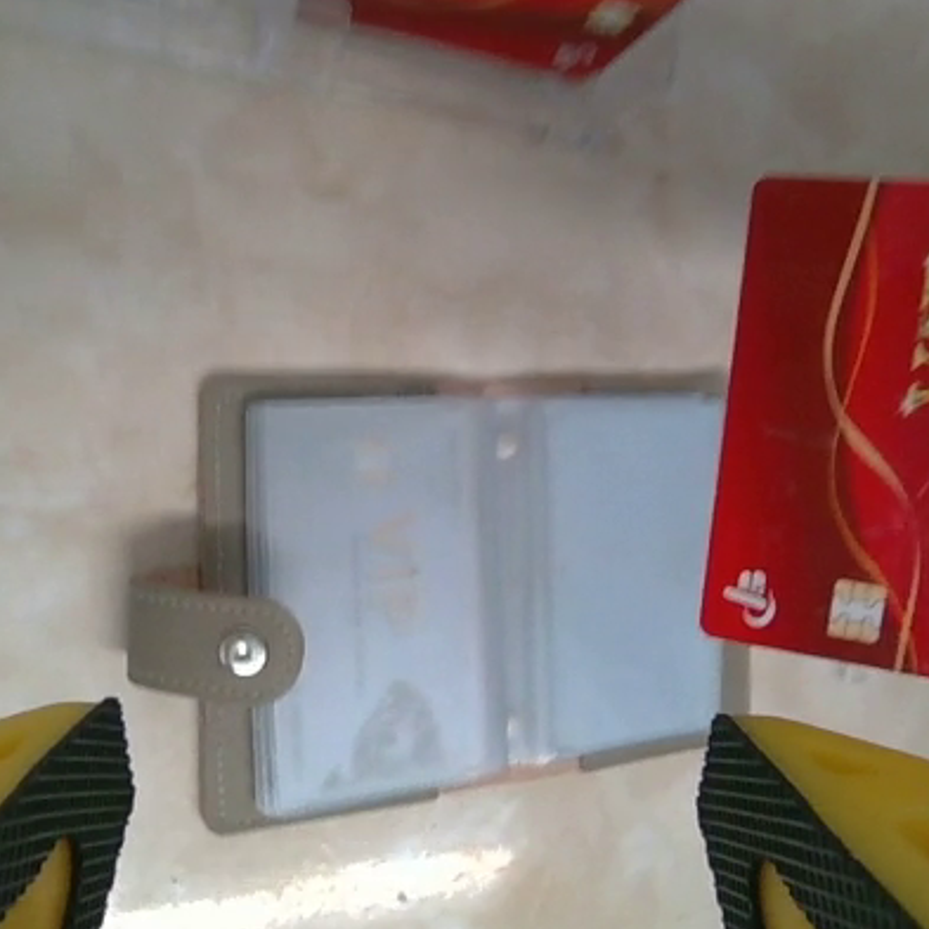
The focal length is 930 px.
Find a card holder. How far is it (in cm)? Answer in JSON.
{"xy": [554, 651], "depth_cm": 24.3}
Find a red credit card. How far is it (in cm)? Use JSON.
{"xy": [863, 549], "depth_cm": 16.0}
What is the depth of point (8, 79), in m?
0.197
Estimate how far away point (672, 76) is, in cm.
27.1
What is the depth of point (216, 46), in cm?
21.6
